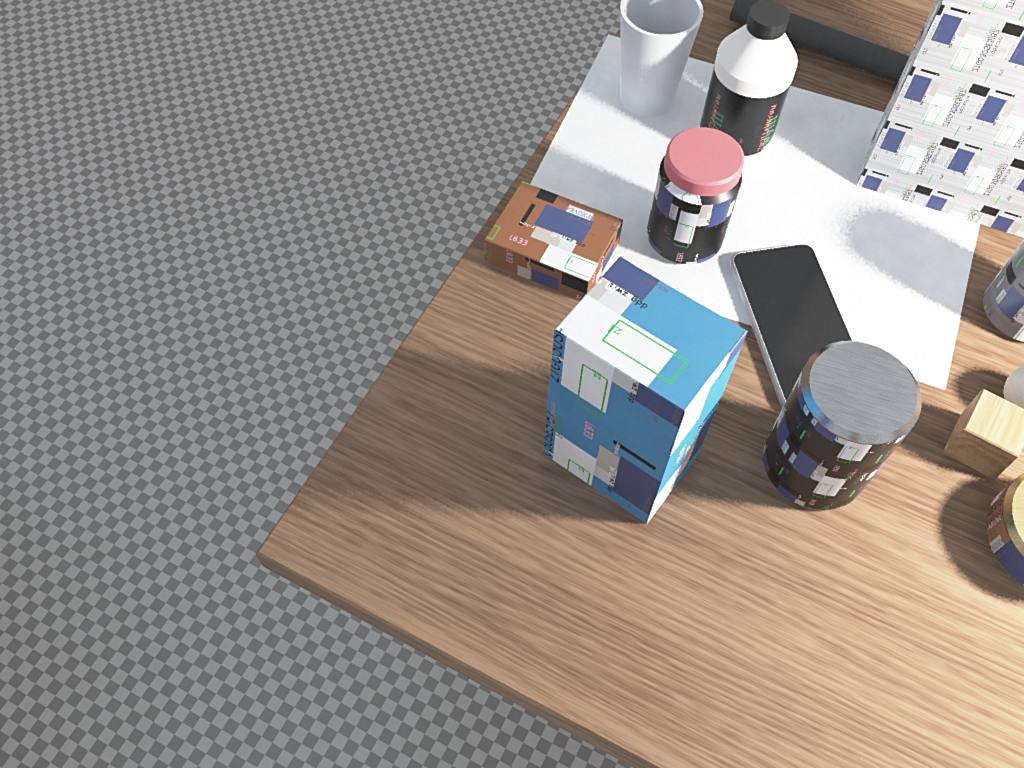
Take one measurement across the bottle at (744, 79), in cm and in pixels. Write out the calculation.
Physical size ≈ 6.1 cm
Opposite edges: (713, 69), (786, 93)
Apparent size = sqrt((786 - 713)^2 + (93 - 69)^2) = 77 px
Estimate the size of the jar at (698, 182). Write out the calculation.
Physical size ≈ 10.5 cm
Opposite edges: (678, 262), (712, 129)
Apparent size = sqrt((712 - 678)^2 + (262 - 129)^2) = 137 px
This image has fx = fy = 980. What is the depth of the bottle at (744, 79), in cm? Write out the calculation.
Distance = focal length * physical size / apparent size = 980 * 6.1 / 77 = 77.6 cm
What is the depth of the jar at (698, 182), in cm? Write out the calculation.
Distance = focal length * physical size / apparent size = 980 * 10.5 / 137 = 75.1 cm
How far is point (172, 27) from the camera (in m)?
1.909
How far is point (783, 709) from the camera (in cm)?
61.2
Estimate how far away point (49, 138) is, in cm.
175.9
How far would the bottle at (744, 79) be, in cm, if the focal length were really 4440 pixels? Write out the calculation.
Distance = focal length * physical size / apparent size = 4440 * 6.1 / 77 = 351.7 cm
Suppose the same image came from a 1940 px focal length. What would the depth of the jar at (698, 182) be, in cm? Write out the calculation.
Distance = focal length * physical size / apparent size = 1940 * 10.5 / 137 = 148.7 cm
